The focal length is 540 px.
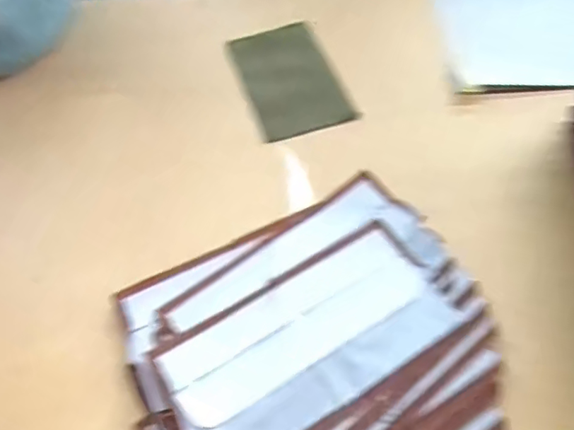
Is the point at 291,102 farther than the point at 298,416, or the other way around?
the point at 291,102

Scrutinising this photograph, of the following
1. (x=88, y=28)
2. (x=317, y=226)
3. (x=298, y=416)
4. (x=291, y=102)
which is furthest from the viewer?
(x=88, y=28)

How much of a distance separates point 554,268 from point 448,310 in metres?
0.106

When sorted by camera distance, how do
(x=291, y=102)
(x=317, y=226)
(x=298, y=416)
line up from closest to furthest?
(x=298, y=416) < (x=317, y=226) < (x=291, y=102)

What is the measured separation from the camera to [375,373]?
410 millimetres

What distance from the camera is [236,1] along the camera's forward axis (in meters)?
0.691

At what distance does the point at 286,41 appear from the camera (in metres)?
0.658

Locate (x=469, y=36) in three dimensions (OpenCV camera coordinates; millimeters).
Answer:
(223, -218, 659)

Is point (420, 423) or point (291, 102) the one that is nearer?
point (420, 423)

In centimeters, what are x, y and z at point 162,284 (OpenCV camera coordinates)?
(-10.8, 6.0, 46.6)

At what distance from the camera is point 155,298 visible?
1.504 ft

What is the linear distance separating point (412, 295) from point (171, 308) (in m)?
0.202

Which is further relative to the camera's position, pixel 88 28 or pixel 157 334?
pixel 88 28

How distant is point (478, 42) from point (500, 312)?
35.6cm

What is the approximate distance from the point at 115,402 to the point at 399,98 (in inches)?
16.48

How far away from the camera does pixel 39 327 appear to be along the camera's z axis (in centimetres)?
47.4

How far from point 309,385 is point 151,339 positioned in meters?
0.135

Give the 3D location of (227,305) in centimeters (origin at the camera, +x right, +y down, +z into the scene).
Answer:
(-5.0, 7.5, 44.8)

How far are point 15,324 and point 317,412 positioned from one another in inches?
11.02

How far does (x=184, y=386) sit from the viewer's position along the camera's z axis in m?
0.407

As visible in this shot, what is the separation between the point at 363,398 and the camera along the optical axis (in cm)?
40.3

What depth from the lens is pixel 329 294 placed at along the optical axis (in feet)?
1.469

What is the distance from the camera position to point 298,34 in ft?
2.167
